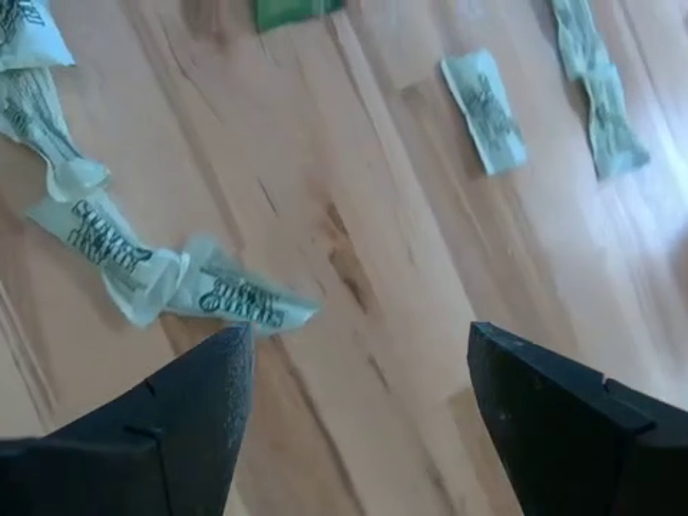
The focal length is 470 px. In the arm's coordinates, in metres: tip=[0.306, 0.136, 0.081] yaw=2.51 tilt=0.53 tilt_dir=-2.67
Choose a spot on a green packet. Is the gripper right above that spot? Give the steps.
Green packet: at (192, 281)
Going straight down, the gripper lands at: (296, 326)
Offset right in the image: about -0.041 m
Offset up in the image: about 0.017 m
Image right, in the arm's axes = (cos(yaw), sin(yaw)) = (cos(2.51), sin(2.51)) = (-0.807, 0.590)
Image up, in the arm's axes = (-sin(yaw), cos(yaw)) = (-0.590, -0.807)
Move = offset right * image right + offset up * image up = -0.041 * (-0.807, 0.590) + 0.017 * (-0.590, -0.807) = (0.023, -0.038) m
Target = tip + move = (0.306, 0.136) + (0.023, -0.038) = (0.329, 0.098) m
Length of the move = sqrt(0.023^2 + (-0.038)^2) = 0.044 m
Lined up (within 0.02 m)? 0.044 >= 0.02, so no
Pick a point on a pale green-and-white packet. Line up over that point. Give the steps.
Pale green-and-white packet: at (619, 152)
Going straight down, the gripper lands at: (296, 326)
Offset right in the image: about 0.190 m
Offset up in the image: about 0.097 m
Image right, in the arm's axes = (cos(yaw), sin(yaw)) = (cos(2.51), sin(2.51)) = (-0.807, 0.590)
Image up, in the arm's axes = (-sin(yaw), cos(yaw)) = (-0.590, -0.807)
Move = offset right * image right + offset up * image up = 0.190 * (-0.807, 0.590) + 0.097 * (-0.590, -0.807) = (-0.211, 0.034) m
Target = tip + move = (0.306, 0.136) + (-0.211, 0.034) = (0.095, 0.170) m
Length of the move = sqrt((-0.211)^2 + 0.034^2) = 0.214 m
Already lined up (within 0.02 m)? 0.214 >= 0.02, so no
